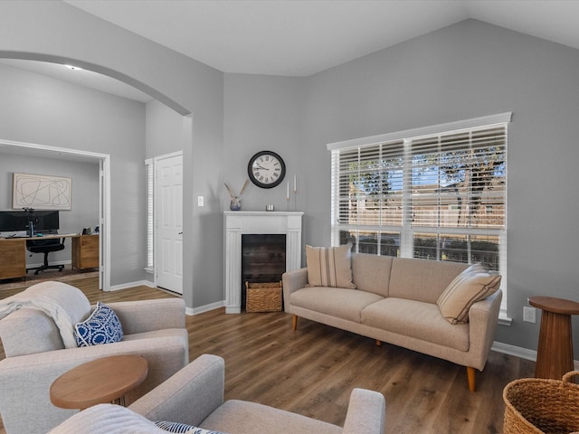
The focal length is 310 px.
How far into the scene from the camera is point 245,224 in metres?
3.97

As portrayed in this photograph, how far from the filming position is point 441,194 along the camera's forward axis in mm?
3166

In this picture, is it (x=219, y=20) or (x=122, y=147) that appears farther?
(x=122, y=147)

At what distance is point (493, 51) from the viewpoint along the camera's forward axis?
282 cm

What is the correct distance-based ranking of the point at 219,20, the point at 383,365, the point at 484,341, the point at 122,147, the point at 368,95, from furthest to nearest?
the point at 122,147 → the point at 368,95 → the point at 219,20 → the point at 383,365 → the point at 484,341

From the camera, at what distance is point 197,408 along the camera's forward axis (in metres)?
1.18

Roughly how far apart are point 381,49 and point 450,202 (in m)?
1.94

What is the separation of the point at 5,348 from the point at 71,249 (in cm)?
660

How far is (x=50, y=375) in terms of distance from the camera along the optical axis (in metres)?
1.46

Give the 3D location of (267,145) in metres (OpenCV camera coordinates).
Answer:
(-0.31, -1.00, 4.24)

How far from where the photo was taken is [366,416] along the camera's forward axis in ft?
3.17

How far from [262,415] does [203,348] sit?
6.09ft

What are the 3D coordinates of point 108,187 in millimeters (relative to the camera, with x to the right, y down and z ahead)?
(-2914, -472, 4914)

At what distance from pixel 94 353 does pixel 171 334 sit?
1.73 feet

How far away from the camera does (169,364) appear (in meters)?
1.64

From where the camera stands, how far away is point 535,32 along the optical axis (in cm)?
254

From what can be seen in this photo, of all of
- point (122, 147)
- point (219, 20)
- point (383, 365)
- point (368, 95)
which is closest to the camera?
point (383, 365)

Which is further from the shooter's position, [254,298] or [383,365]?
[254,298]

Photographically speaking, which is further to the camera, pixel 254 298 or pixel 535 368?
pixel 254 298

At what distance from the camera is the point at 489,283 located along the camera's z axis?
2.23 meters

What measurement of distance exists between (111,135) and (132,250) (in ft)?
6.38

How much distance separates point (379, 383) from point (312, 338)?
926 millimetres

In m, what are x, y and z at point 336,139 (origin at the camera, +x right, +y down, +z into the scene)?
(0.60, -1.00, 3.94)
